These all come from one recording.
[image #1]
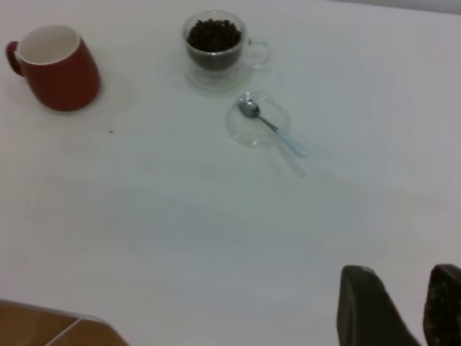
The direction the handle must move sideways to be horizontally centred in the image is right.
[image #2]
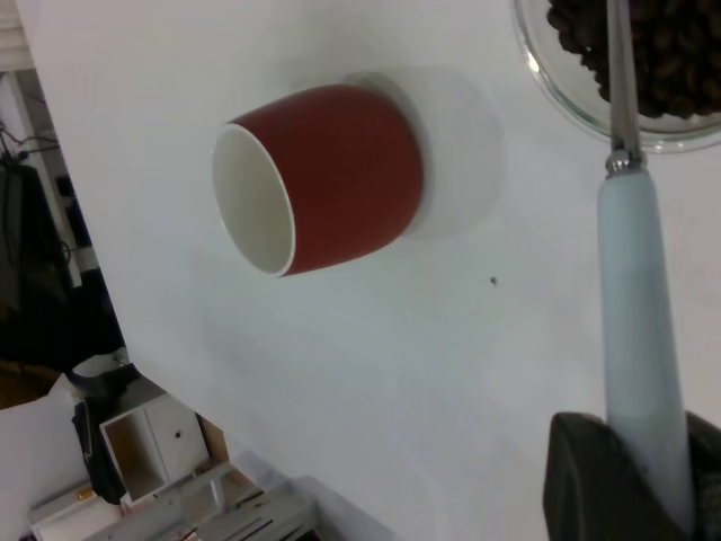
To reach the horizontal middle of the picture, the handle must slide left.
